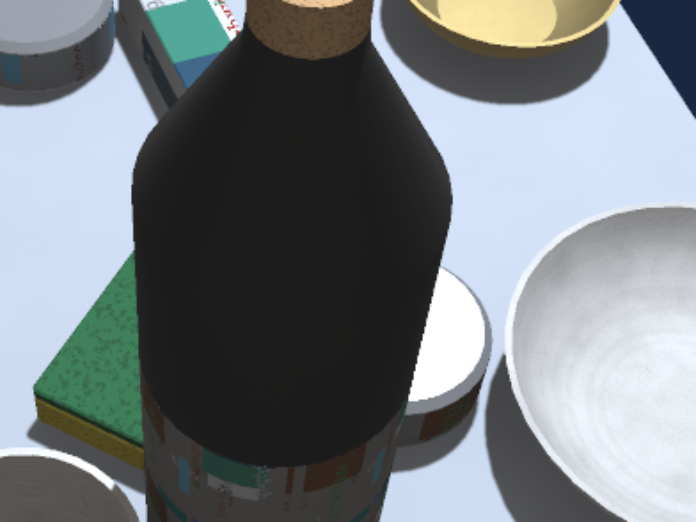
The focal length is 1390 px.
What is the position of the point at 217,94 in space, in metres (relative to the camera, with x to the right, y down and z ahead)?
(-0.032, -0.041, 0.341)

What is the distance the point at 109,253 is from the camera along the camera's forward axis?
650mm

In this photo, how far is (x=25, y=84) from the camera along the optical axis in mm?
698

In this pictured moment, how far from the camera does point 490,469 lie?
0.60 meters

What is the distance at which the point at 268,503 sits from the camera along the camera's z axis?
0.43 meters

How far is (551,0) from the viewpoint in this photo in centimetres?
78.1

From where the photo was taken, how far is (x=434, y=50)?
0.75 meters

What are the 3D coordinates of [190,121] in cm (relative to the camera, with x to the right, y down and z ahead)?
(-4.0, -3.5, 35.0)

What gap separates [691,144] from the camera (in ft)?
2.39

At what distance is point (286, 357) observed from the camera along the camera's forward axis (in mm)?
367

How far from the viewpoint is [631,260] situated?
25.45 inches
